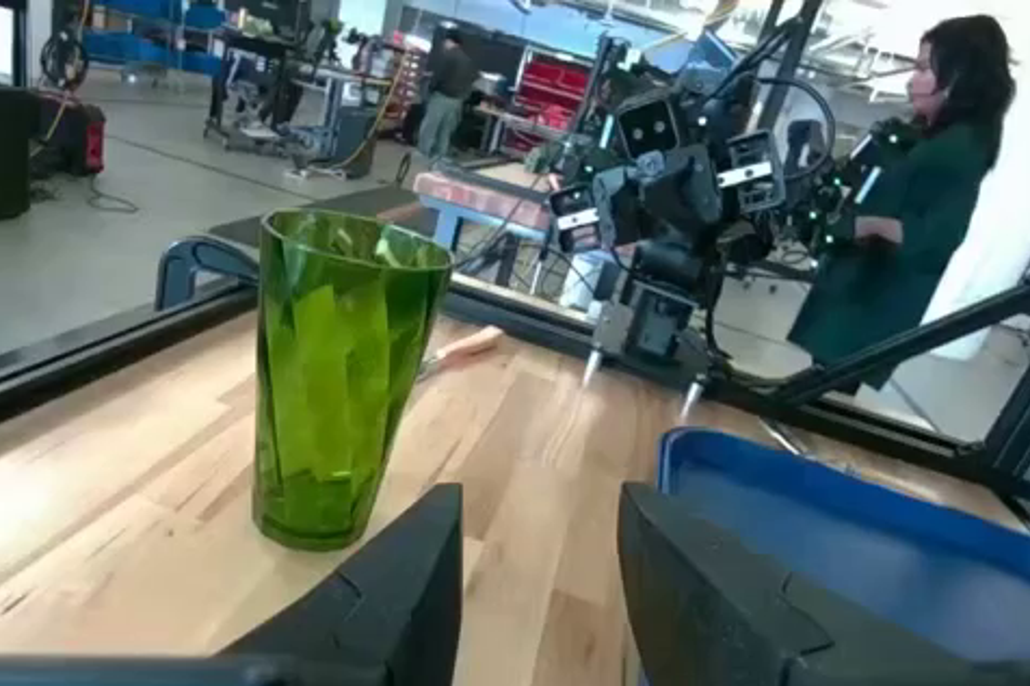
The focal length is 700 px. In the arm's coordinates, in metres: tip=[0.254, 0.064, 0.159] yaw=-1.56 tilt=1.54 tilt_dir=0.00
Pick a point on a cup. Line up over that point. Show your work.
Cup: pixel (353, 271)
Where the gripper would land: below the picture
Error right in the picture: about -0.064 m
Error up in the picture: about 0.197 m
Picture right, in the arm's axes = (cos(yaw), sin(yaw)) = (cos(-1.56), sin(-1.56)) = (0.011, -1.000)
Picture up, in the arm's axes = (-sin(yaw), cos(yaw)) = (1.000, 0.011)
Move = error right * picture right + error up * picture up = -0.064 * (0.011, -1.000) + 0.197 * (1.000, 0.011) = (0.196, 0.066) m
Target = tip + move = (0.254, 0.064) + (0.196, 0.066) = (0.450, 0.130) m
Distance to move = sqrt(0.196^2 + 0.066^2) = 0.207 m
Lined up before moving (within 0.02 m)? 0.207 >= 0.02, so no
